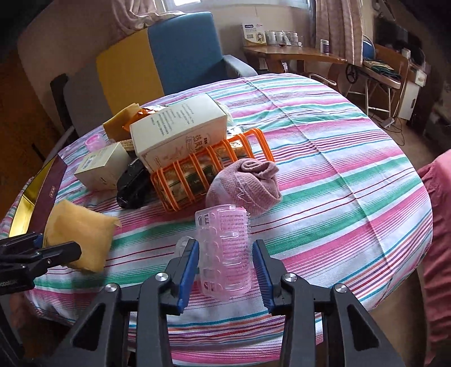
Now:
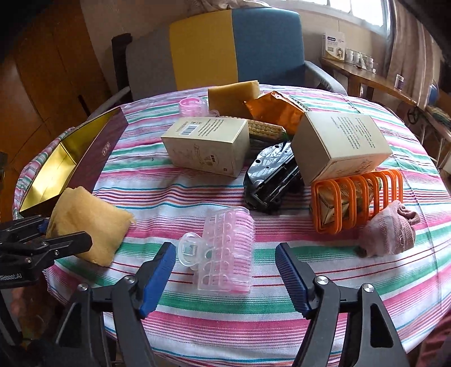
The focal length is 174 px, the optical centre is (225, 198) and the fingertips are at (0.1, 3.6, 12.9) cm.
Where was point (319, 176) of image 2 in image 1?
[148, 168]
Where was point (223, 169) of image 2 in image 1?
[113, 185]
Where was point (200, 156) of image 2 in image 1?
[97, 180]
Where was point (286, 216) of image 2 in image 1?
[146, 206]
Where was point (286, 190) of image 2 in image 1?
[149, 186]
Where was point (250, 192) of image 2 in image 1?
[118, 196]
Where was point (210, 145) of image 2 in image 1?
[97, 171]
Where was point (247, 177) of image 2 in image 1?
[118, 187]
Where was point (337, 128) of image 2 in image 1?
[153, 124]
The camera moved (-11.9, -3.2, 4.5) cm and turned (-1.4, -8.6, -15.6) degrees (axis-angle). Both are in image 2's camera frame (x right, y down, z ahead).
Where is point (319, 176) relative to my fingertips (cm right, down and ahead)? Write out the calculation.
Same point in image 1: (148, 168)
Lens distortion: too large to triangulate
Depth by eye ≈ 12.6 cm
Right of the camera ≈ 7.7 cm
Down from the camera ≈ -1.8 cm
From the fingertips = (right, down, depth) − fingertips = (7.7, -1.8, 12.6) − (0.1, 3.6, 12.9) = (7.6, -5.4, -0.3) cm
Would the fingertips close on that exact spot? no
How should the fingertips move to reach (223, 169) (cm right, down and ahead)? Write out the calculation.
Same point in image 1: (113, 185)
Lens distortion: too large to triangulate
Depth by eye ≈ 19.6 cm
Right of the camera = (x − centre x) × depth ÷ focal length = (223 − 225) × 19.6 ÷ 174 = -0.2 cm
Down from the camera = (y − centre y) × depth ÷ focal length = (169 − 198) × 19.6 ÷ 174 = -3.3 cm
From the fingertips = (right, down, depth) − fingertips = (-0.2, -3.3, 19.6) − (0.1, 3.6, 12.9) = (-0.3, -6.9, 6.7) cm
Would the fingertips close on that exact spot? no
